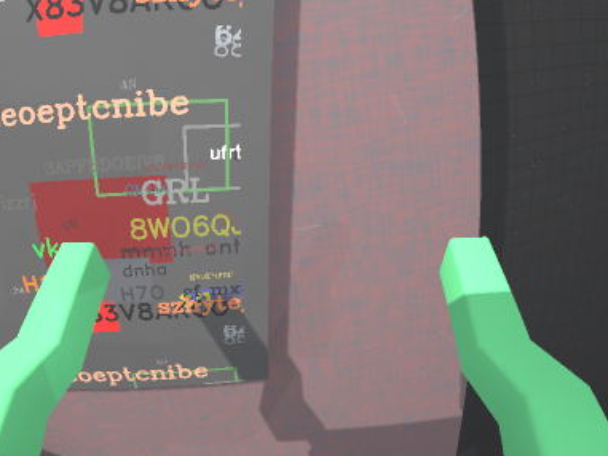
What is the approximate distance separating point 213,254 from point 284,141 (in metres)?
0.04

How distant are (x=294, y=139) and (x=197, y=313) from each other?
0.07 m

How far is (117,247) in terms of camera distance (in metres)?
0.14

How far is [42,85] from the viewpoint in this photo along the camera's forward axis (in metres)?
0.11

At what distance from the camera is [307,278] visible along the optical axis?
17.3 cm

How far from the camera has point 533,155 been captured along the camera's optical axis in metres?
0.95

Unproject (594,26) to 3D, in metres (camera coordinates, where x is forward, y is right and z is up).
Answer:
(0.836, 0.705, 0.478)

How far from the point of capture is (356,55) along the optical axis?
0.14 m

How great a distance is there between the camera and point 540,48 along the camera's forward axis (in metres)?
0.83

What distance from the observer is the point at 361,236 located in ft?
0.56

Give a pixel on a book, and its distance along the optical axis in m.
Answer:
(86, 129), 0.120 m

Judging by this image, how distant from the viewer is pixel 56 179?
12.4 cm

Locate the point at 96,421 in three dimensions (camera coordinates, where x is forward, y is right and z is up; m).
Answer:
(0.185, -0.099, -0.094)

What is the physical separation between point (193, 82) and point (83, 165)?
43 millimetres

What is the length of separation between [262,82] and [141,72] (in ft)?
0.12
